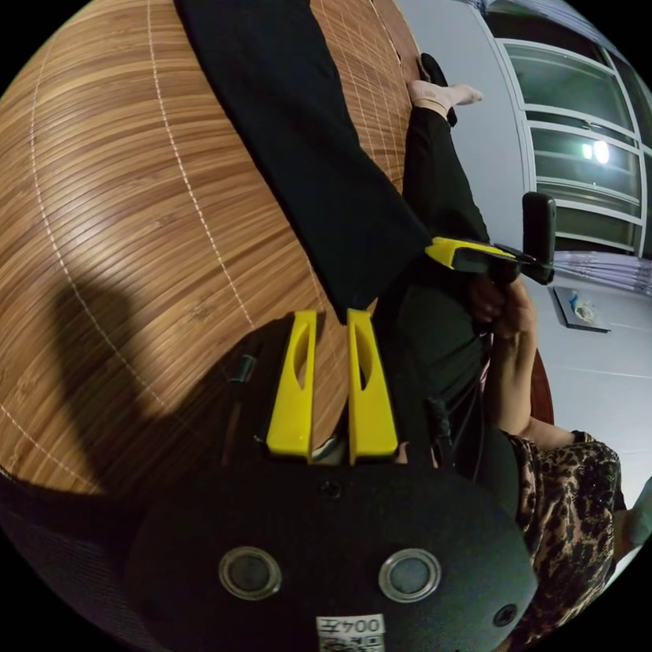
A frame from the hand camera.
[request] Where along the depth axis is the point at (189, 316), counting from the camera? [inches] Just the number.
[reply] 4.0
[request] I'm wondering how far the point at (178, 172) is from the point at (419, 177). [inches] Just the number.
[reply] 15.2
[request] what depth is the point at (258, 201) at
[inches] Just the number.
[reply] 4.9
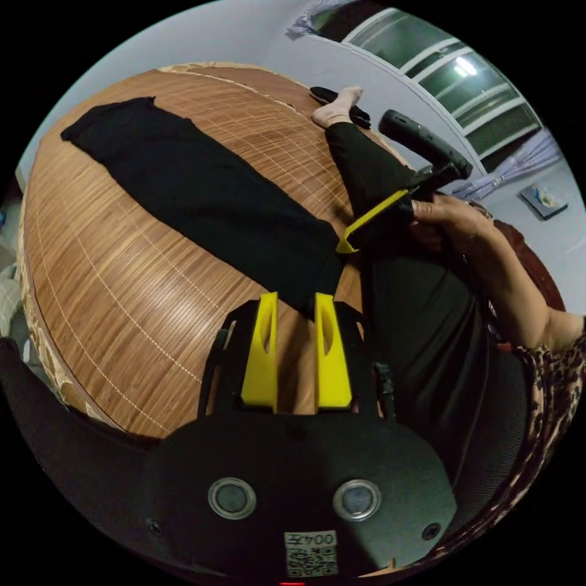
[request] Where along the depth axis is the point at (227, 381), counting from the camera? [inches] Just the number.
[reply] 2.6
[request] I'm wondering how far the point at (303, 382) is from the point at (227, 381). [inches] Just the number.
[reply] 6.2
[request] what depth is the point at (201, 215) at
[inches] Just the number.
[reply] 6.7
